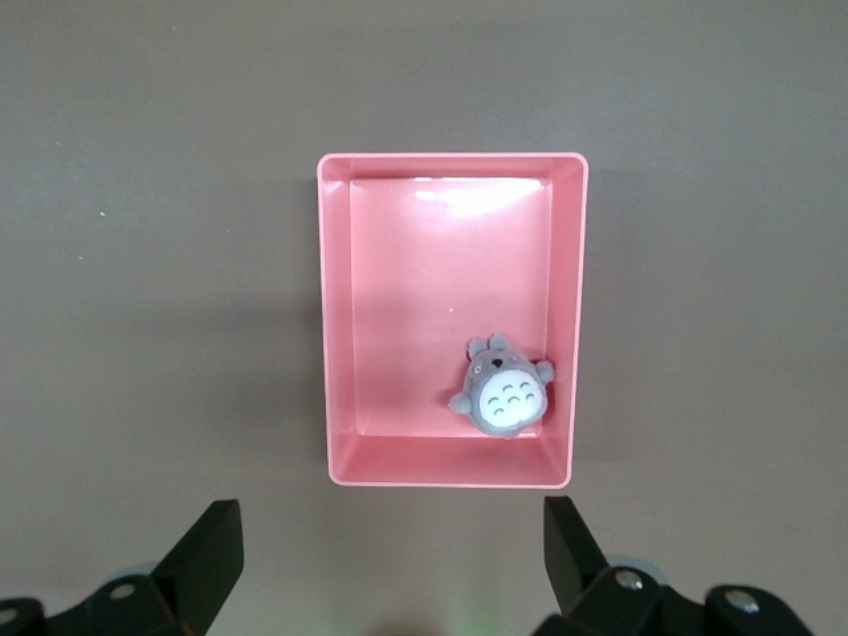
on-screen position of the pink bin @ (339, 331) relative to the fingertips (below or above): Above.
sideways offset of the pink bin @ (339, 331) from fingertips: 7.6 centimeters left.
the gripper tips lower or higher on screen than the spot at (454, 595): Higher.
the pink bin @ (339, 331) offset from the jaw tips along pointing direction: 37.4 centimeters.
